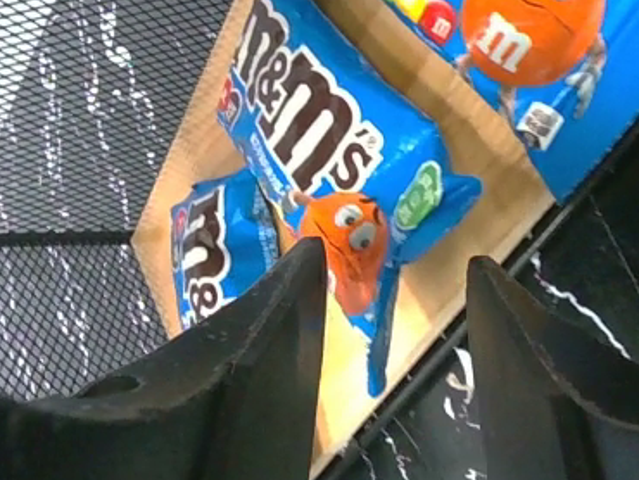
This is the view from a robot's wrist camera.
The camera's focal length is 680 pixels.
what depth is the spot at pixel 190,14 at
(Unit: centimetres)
I'd say 31.8cm.
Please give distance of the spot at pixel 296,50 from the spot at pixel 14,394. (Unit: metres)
Close to 0.474m.
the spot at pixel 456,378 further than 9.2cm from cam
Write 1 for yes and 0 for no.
1
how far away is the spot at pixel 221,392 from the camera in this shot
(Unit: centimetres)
Around 7.7cm.
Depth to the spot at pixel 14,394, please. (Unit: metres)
Depth: 0.563m.
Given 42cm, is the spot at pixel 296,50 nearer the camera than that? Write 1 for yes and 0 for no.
1
